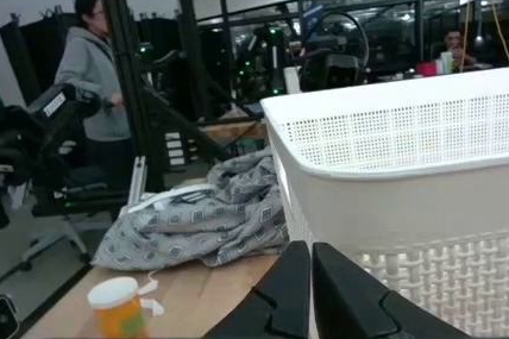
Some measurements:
Prompt: Sideways adjustment for the large grey patterned cloth at 215,228 (inches)?
Response: left 4.0

Prompt: What is the depth gap between the gripper fingertips and the large grey patterned cloth at 215,228, along the approach direction only (inches)?
Response: 15.1

